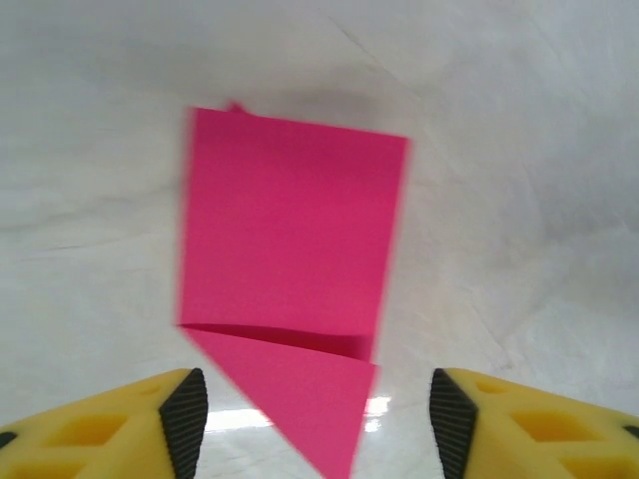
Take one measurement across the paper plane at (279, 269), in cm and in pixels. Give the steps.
Actual size: about 13.8 cm
Endpoints: (259, 408), (301, 122)
Size in pixels = sqrt((301 - 259)^2 + (408 - 122)^2) = 289 px
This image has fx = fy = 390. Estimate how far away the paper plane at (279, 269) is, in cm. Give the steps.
Depth = focal length * actual size / size in pixels = 390 * 13.8 / 289 = 18.6 cm
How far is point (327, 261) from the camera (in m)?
0.19
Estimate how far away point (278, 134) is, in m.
0.18
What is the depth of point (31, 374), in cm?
16.5
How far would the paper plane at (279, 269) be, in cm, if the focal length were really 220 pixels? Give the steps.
Depth = focal length * actual size / size in pixels = 220 * 13.8 / 289 = 10.5 cm
